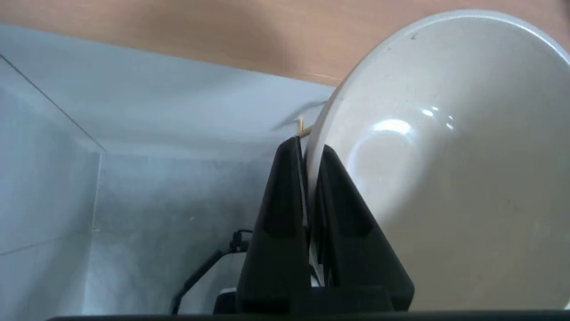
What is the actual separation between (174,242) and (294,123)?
2.166 ft

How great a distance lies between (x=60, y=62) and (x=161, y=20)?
123 mm

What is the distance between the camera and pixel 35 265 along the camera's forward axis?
54.2 cm

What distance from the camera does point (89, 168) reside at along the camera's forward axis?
78.3cm

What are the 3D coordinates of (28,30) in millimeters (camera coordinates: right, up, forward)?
(-184, 96, 208)

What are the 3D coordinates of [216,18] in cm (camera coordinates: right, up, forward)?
(-5.8, 12.5, 24.9)

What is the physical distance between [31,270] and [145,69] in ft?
1.66

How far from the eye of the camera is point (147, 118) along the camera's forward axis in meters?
0.46

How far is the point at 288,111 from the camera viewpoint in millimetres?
417

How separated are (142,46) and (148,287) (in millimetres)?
871

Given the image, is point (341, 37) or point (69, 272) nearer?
point (341, 37)

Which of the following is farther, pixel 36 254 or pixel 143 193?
pixel 143 193

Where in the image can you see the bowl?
(445, 160)

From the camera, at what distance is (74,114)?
1.485ft

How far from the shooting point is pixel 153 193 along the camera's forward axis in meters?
0.92

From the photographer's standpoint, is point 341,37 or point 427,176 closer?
point 427,176

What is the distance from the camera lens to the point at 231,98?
0.36 metres

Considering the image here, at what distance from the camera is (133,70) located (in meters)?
0.28
